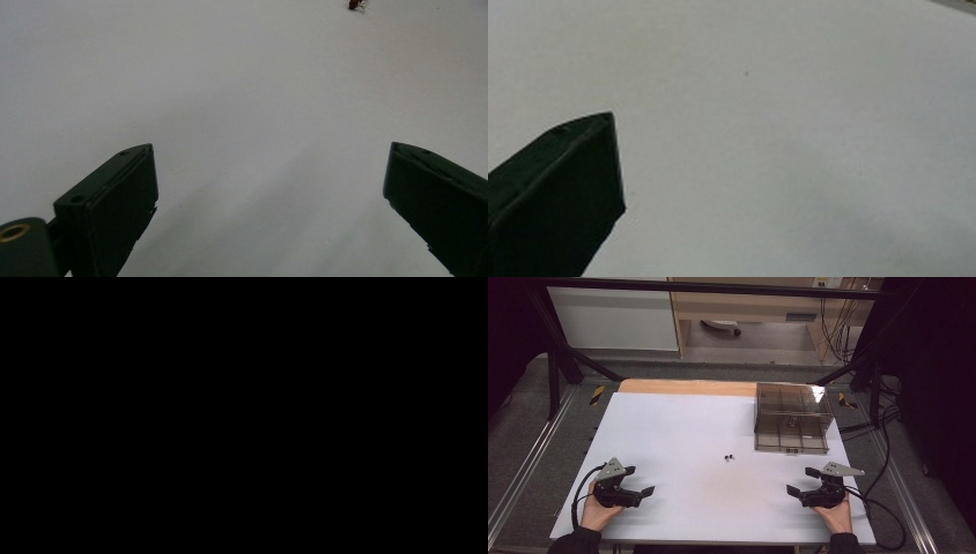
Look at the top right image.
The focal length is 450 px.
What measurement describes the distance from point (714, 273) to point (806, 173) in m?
0.045

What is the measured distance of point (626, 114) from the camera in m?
0.212

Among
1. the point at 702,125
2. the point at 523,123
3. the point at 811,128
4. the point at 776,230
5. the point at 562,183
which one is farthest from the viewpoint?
the point at 523,123

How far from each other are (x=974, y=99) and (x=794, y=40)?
0.086 m

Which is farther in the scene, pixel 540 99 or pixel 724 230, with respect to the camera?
pixel 540 99

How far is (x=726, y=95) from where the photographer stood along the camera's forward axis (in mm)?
197

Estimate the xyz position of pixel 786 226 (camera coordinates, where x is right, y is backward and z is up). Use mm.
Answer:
(18, -147, -28)

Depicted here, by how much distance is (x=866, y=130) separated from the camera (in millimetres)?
159

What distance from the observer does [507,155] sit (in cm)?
22.1

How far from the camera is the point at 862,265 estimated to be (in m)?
0.130

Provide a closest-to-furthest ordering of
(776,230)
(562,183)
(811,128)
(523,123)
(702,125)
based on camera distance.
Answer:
(562,183) < (776,230) < (811,128) < (702,125) < (523,123)

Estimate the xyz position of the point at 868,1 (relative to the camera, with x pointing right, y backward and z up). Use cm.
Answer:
(6.6, -20.3, 6.6)

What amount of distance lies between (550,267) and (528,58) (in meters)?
0.232

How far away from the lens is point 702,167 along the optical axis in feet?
0.578

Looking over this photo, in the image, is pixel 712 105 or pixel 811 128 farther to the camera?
pixel 712 105

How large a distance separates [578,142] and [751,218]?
0.086m

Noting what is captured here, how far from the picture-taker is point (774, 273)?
0.456ft

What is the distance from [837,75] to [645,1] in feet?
0.479

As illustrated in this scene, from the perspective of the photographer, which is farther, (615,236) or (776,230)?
(615,236)

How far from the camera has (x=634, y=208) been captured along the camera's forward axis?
0.175 metres

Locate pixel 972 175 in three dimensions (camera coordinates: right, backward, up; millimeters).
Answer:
(76, -133, -12)

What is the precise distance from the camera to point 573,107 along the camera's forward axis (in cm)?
22.9

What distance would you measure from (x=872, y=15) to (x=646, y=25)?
12.7cm
